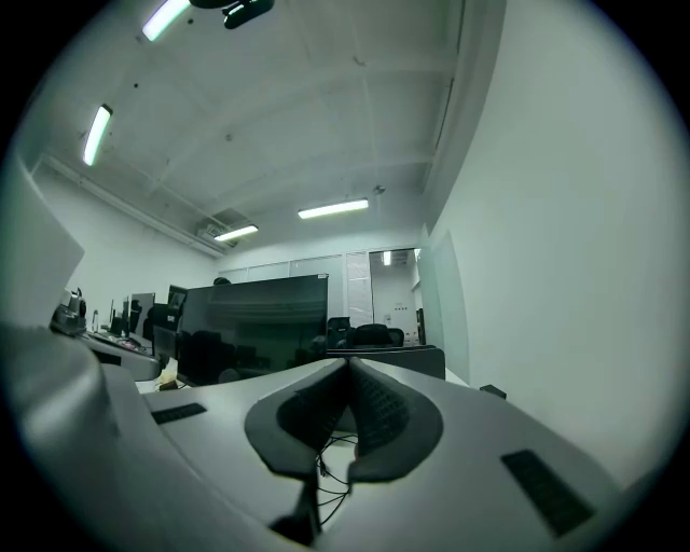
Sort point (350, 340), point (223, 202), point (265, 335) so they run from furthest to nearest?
1. point (223, 202)
2. point (350, 340)
3. point (265, 335)

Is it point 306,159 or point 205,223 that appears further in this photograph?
point 205,223

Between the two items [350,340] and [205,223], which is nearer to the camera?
[350,340]

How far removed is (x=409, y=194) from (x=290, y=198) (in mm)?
3111

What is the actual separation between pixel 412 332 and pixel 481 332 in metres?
1.93

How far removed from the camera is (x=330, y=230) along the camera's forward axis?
13.502ft

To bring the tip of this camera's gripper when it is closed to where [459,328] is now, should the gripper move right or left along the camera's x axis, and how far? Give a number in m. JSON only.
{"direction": "right", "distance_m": 1.726}

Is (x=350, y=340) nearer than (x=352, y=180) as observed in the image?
Yes

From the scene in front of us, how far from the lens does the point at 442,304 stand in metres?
2.82

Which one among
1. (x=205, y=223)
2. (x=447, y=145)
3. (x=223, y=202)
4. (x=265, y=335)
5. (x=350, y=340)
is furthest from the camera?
(x=205, y=223)

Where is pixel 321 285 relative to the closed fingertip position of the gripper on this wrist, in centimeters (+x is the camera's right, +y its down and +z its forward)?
(-7.0, -3.4, 35.9)

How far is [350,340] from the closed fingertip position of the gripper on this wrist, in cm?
164.6

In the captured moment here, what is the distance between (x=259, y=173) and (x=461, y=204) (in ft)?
12.61

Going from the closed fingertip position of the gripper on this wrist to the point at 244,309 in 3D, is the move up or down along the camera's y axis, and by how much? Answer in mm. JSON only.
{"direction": "down", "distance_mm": 49}

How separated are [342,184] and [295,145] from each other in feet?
4.54

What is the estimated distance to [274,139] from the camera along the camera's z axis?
2.24 meters

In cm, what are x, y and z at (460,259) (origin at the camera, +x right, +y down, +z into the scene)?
(163.5, -28.3, 210.9)

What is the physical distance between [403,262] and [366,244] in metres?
1.02

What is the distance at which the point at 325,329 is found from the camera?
1.392 feet

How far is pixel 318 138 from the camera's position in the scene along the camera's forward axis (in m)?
2.36

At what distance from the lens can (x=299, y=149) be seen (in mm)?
2537

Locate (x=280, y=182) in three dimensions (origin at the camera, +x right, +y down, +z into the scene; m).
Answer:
(-1.457, -2.067, 3.088)

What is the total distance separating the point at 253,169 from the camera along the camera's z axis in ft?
9.20

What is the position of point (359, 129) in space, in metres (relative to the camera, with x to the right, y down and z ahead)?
(0.189, -2.568, 2.250)

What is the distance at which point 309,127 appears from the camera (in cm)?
213.3

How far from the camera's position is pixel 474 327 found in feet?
5.90

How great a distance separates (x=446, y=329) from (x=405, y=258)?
189.9cm
